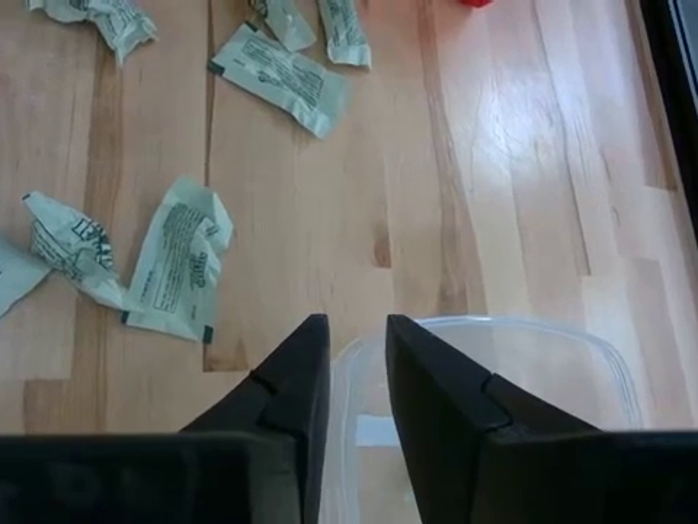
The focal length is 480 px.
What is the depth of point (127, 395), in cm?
16.2
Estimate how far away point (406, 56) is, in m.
0.259
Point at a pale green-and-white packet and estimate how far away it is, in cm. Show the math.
Position in the image: (175, 281)
Opposite edges: (166, 332), (200, 186)
Size in pixels = √((200 − 166)² + (332 − 186)²) = 150 px
Real size ≈ 5.7 cm
Depth = focal length × real size / size in pixels = 480 × 5.7 / 150 = 18.2 cm
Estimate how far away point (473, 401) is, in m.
0.067
